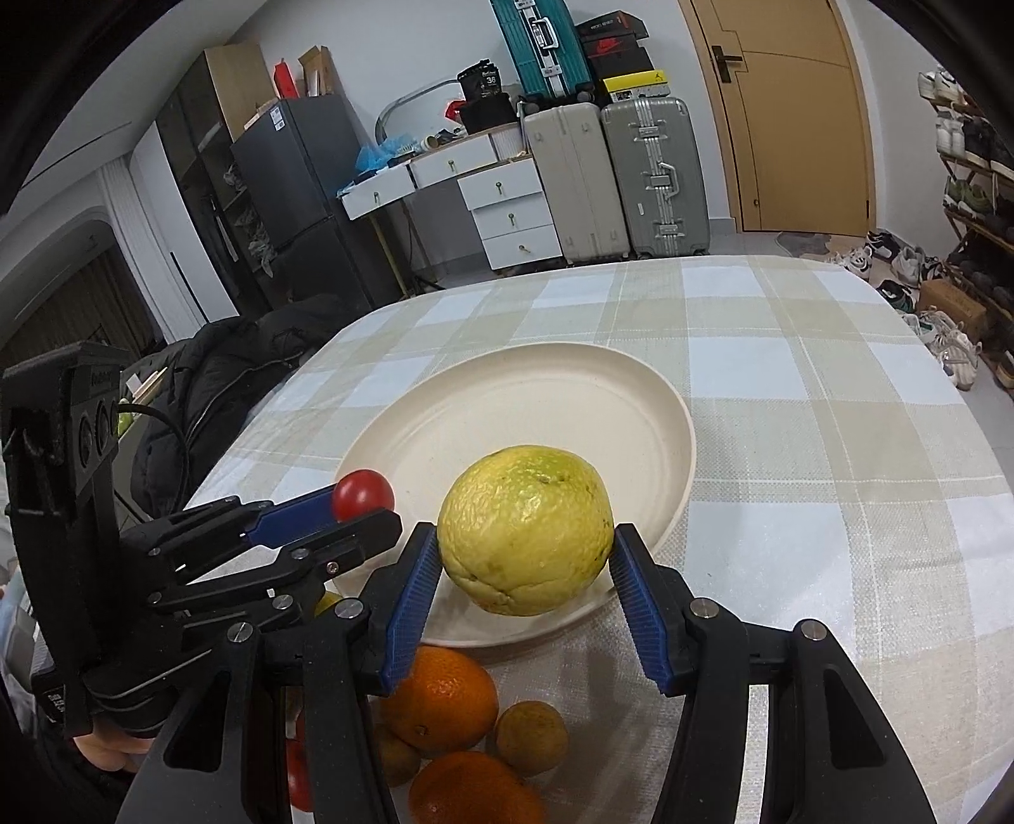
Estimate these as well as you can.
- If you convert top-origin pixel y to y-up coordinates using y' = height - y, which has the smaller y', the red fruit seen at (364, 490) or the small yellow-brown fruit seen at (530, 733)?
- the small yellow-brown fruit
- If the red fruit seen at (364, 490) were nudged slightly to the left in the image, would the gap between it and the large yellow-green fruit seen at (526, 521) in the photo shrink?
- no
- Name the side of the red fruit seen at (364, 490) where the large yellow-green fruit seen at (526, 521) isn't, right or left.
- left
